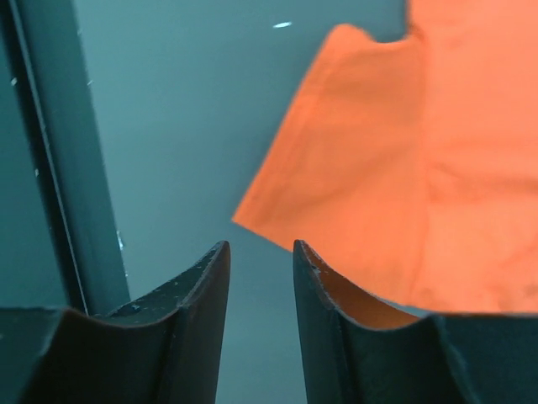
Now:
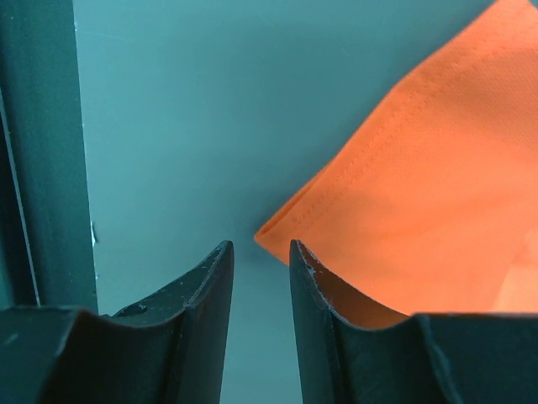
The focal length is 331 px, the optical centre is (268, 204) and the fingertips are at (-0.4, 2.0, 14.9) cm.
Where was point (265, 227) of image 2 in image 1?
[237, 209]
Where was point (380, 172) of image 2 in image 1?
[305, 153]
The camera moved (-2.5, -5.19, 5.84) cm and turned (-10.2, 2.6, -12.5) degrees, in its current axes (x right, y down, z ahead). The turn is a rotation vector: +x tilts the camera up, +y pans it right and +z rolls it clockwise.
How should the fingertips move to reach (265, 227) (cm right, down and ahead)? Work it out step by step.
Same point in image 1: (237, 209)
Lens distortion: small
With the camera's turn undone = (237, 209) rotated by (10.2, -2.6, 12.5) degrees = (227, 141)
Parallax in y = 141 - 227 = -86 px
Pixels from centre = 141 - 204 = -63 px
Depth = (focal length · move down - pixels from centre · move ahead) / parallax = (331 · (-5.19) - (-63) · 5.84) / (-86) = (-1717.89 - (-367.92)) / (-86) = -1349.97 / (-86) = 15.7 cm
Right of the camera = (x - centre x) · depth / focal length = (265 - 268) · 15.7 / 331 = -0.1 cm
Down from the camera = (y - centre y) · depth / focal length = (227 - 204) · 15.7 / 331 = 1.1 cm
From the fingertips = (right, down, depth) - fingertips = (-0.1, 1.1, 15.7) - (-0.4, 2.0, 14.9) = (0.3, -0.9, 0.8) cm
Between the fingers? maybe
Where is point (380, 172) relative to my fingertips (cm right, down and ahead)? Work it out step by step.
Same point in image 1: (305, 153)
Lens distortion: small
With the camera's turn undone = (305, 153) rotated by (10.2, -2.6, 12.5) degrees = (308, 99)
Parallax in y = 99 - 172 = -73 px
Pixels from centre = 99 - 204 = -105 px
Depth = (focal length · move down - pixels from centre · move ahead) / parallax = (331 · (-5.19) - (-105) · 5.84) / (-73) = (-1717.89 - (-613.2)) / (-73) = -1104.69 / (-73) = 15.1 cm
Right of the camera = (x - centre x) · depth / focal length = (380 - 268) · 15.1 / 331 = 5.1 cm
Down from the camera = (y - centre y) · depth / focal length = (172 - 204) · 15.1 / 331 = -1.5 cm
From the fingertips = (right, down, depth) - fingertips = (5.1, -1.5, 15.1) - (-0.4, 2.0, 14.9) = (5.5, -3.5, 0.2) cm
Between the fingers? no
